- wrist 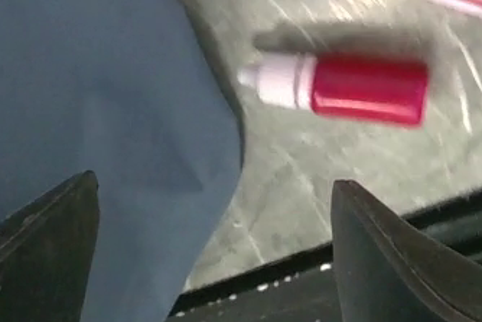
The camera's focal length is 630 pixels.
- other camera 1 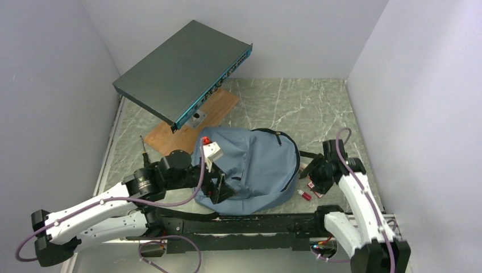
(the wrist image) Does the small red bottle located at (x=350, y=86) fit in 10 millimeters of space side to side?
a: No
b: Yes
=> a
